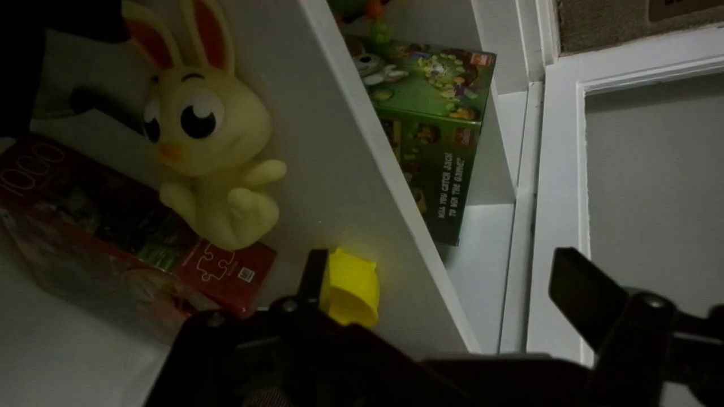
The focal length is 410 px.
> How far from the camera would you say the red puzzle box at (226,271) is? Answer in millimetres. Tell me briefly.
The red puzzle box at (226,271) has a depth from the camera of 296 mm.
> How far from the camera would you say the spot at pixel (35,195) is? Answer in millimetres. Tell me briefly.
The spot at pixel (35,195) has a depth from the camera of 276 mm.
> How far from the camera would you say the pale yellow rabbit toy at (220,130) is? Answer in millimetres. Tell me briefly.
The pale yellow rabbit toy at (220,130) has a depth from the camera of 181 mm.
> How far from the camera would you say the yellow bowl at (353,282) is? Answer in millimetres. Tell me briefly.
The yellow bowl at (353,282) has a depth from the camera of 265 mm.
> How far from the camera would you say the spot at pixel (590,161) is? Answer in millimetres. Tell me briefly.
The spot at pixel (590,161) has a depth from the camera of 597 mm.
